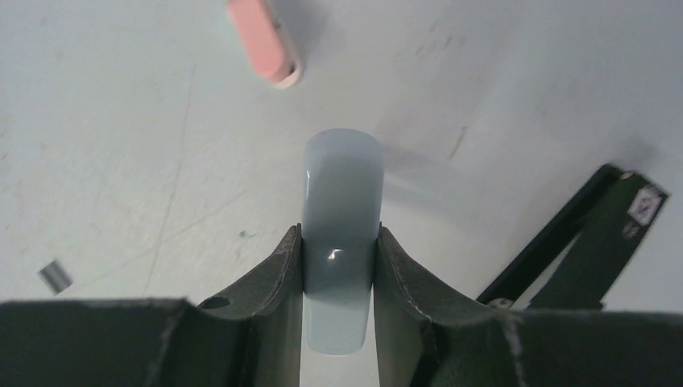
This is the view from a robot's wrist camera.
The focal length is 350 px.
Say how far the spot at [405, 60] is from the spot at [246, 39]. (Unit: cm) 10.8
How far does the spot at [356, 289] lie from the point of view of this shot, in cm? 13.4
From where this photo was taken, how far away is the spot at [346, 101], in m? 0.254
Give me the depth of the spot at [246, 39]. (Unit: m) 0.219
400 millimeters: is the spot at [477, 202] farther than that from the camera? No.
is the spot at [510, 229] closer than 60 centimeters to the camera Yes.
